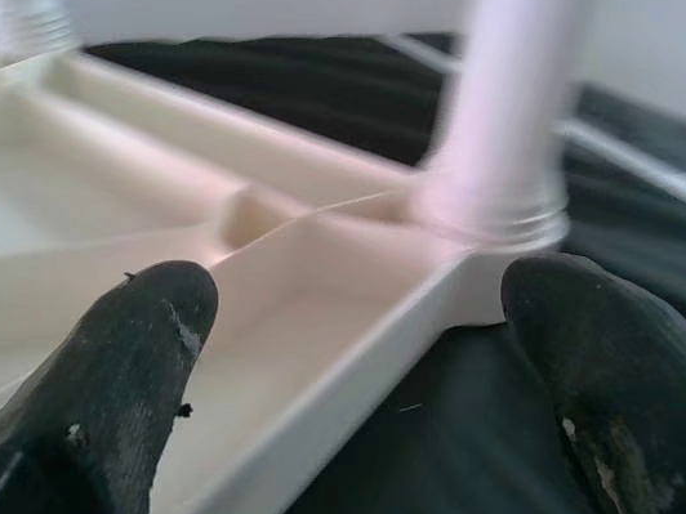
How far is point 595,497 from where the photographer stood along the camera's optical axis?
7.3 centimetres

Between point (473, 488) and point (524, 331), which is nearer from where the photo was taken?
point (524, 331)

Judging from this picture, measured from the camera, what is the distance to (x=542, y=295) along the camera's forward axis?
0.287 ft

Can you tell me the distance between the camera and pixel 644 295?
0.075 meters

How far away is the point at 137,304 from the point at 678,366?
7.1 centimetres

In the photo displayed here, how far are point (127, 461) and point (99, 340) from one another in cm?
1.5

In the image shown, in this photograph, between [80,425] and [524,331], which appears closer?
[80,425]

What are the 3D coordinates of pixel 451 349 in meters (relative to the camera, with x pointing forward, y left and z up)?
(0.229, -0.047, -0.040)

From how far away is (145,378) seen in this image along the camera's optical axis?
6.8 centimetres

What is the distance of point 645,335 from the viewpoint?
0.069m

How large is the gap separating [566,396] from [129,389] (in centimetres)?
6.1

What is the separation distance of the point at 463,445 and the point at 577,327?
0.436ft

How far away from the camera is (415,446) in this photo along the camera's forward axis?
19.5 cm

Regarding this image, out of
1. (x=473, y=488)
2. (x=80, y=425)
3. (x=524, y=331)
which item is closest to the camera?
(x=80, y=425)

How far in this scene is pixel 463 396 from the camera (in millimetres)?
214

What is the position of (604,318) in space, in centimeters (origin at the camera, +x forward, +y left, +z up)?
(7.5, -3.6, -0.9)

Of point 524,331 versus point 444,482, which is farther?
point 444,482

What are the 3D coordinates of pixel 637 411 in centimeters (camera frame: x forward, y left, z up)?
(6.7, -3.6, -1.9)

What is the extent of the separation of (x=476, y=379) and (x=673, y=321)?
157 millimetres

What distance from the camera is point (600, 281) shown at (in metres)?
0.080

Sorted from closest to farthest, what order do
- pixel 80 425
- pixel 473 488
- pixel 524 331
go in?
pixel 80 425 → pixel 524 331 → pixel 473 488

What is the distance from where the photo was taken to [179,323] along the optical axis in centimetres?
8.2

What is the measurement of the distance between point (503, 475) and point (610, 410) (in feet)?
0.430
